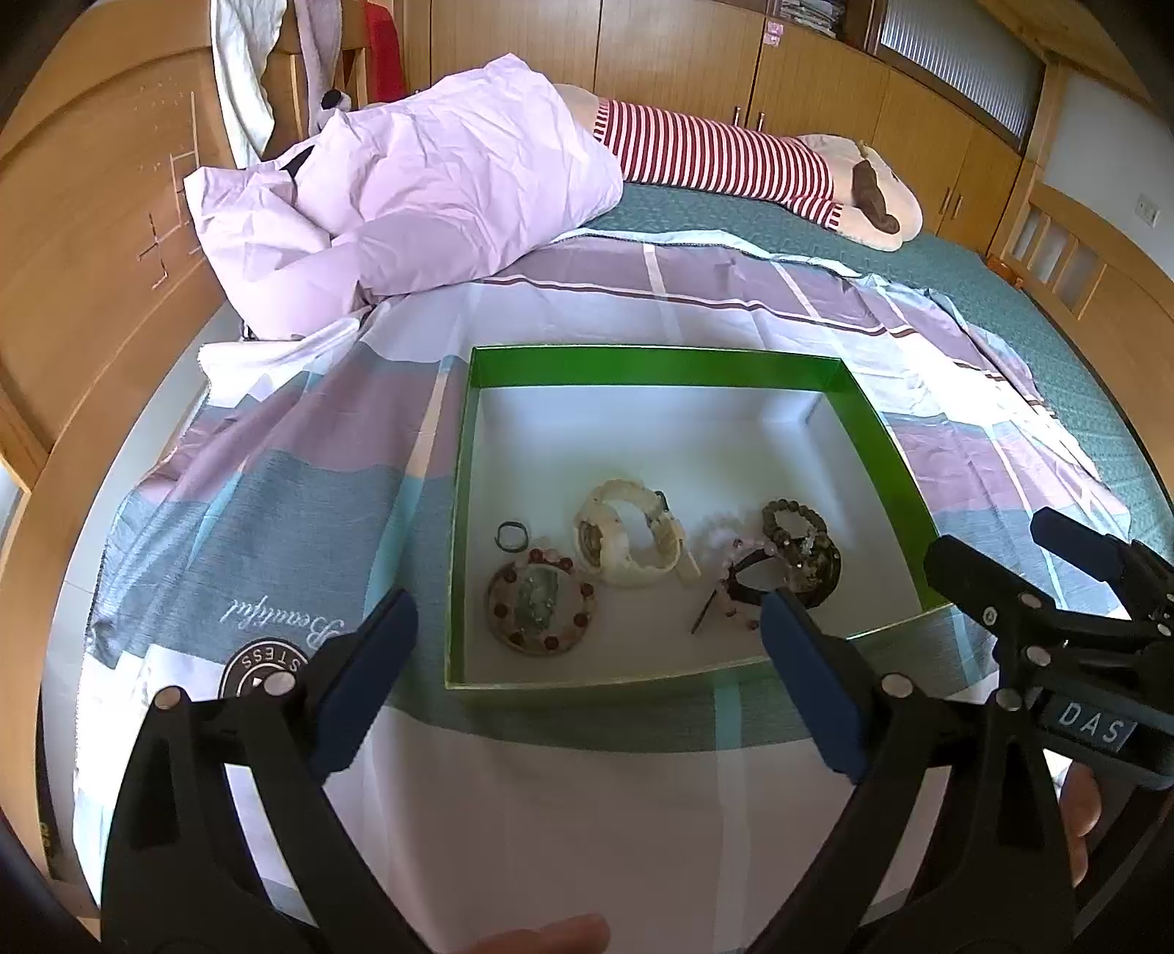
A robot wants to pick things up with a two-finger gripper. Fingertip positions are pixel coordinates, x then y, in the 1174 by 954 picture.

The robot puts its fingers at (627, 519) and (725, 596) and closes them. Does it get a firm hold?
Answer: No

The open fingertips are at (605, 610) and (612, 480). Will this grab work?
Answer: Yes

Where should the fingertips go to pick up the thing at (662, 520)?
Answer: [[569, 517], [661, 596]]

